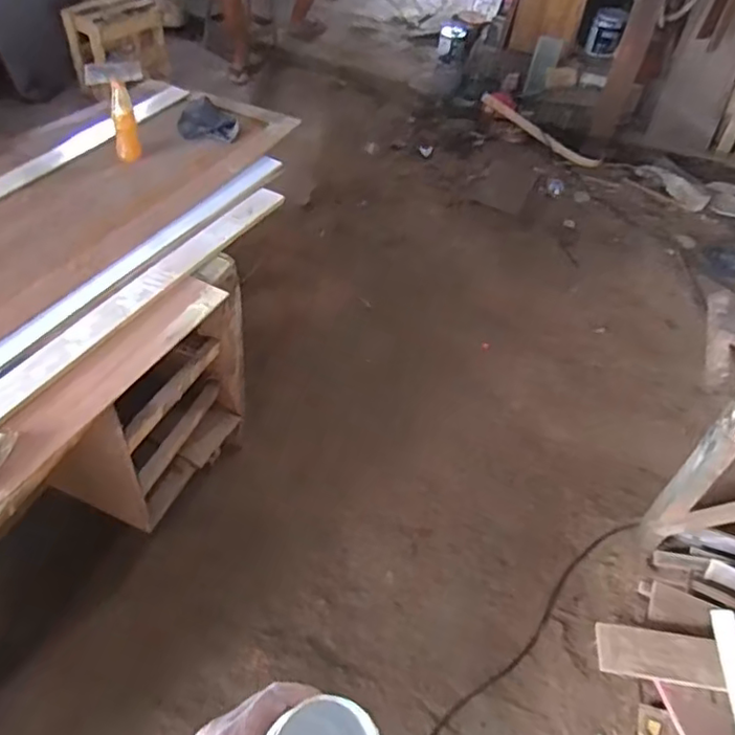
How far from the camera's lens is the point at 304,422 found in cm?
199.2

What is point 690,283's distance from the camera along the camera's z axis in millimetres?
2583

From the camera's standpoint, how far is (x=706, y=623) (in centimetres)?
145.9

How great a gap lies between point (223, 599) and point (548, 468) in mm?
1033

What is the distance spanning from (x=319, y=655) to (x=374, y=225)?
1.831 meters

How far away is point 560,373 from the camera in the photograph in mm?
2235

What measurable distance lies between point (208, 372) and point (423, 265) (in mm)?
1364

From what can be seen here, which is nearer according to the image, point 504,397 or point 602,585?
point 602,585

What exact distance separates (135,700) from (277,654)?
1.144 feet

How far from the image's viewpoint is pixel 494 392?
2.152 meters

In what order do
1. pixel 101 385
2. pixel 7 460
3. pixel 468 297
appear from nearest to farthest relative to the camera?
pixel 7 460, pixel 101 385, pixel 468 297

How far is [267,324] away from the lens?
7.575ft

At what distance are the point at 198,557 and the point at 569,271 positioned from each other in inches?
74.43

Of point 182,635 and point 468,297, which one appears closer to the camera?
point 182,635

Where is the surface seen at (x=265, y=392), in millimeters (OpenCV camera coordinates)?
(-332, 77, 1970)

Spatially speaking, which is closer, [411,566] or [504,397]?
[411,566]

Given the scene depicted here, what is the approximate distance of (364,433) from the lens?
79.24 inches

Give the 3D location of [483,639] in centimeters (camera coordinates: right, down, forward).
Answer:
(27.9, 66.5, 154.3)

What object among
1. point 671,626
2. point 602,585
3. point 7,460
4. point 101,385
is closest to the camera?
point 7,460

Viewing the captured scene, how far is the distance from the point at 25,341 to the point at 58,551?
0.600 m

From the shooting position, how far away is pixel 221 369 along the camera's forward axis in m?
1.597

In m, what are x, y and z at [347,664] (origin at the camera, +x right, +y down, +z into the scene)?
(-0.053, 0.715, 1.492)

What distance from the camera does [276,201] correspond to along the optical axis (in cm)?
147.2
